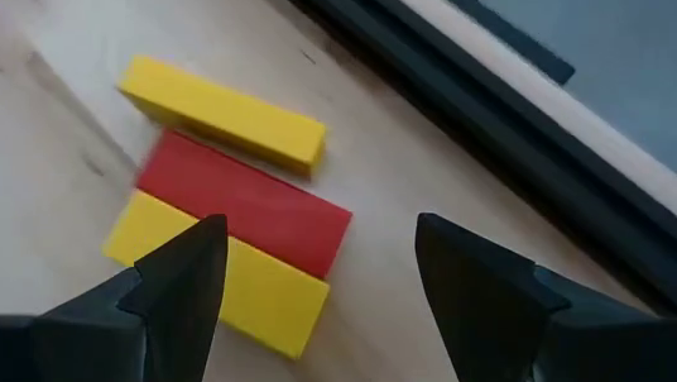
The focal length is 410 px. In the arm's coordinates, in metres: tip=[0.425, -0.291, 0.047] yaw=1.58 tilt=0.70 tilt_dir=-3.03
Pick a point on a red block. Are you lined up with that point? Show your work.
Red block: at (284, 221)
Spot straight below the gripper: (319, 247)
Error right in the image ≈ -0.012 m
Error up in the image ≈ 0.009 m
Image right, in the arm's axes = (cos(yaw), sin(yaw)) = (cos(1.58), sin(1.58)) = (-0.009, 1.000)
Image up, in the arm's axes = (-sin(yaw), cos(yaw)) = (-1.000, -0.009)
Move = error right · image right + error up · image up = -0.012 · (-0.009, 1.000) + 0.009 · (-1.000, -0.009) = (-0.009, -0.012) m
New position = tip + move = (0.425, -0.291) + (-0.009, -0.012) = (0.416, -0.303) m
Distance to move = √((-0.009)² + (-0.012)²) = 0.015 m
Lined up (within 0.02 m)? 0.015 < 0.02, so yes
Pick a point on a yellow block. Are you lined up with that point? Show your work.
Yellow block: at (176, 96)
Spot straight below the gripper: (319, 247)
Error right in the image ≈ -0.049 m
Error up in the image ≈ 0.050 m
Image right, in the arm's axes = (cos(yaw), sin(yaw)) = (cos(1.58), sin(1.58)) = (-0.009, 1.000)
Image up, in the arm's axes = (-sin(yaw), cos(yaw)) = (-1.000, -0.009)
Move = error right · image right + error up · image up = -0.049 · (-0.009, 1.000) + 0.050 · (-1.000, -0.009) = (-0.050, -0.049) m
New position = tip + move = (0.425, -0.291) + (-0.050, -0.049) = (0.375, -0.340) m
Distance to move = √((-0.050)² + (-0.049)²) = 0.070 m
Lined up (within 0.02 m)? 0.070 ≥ 0.02, so no
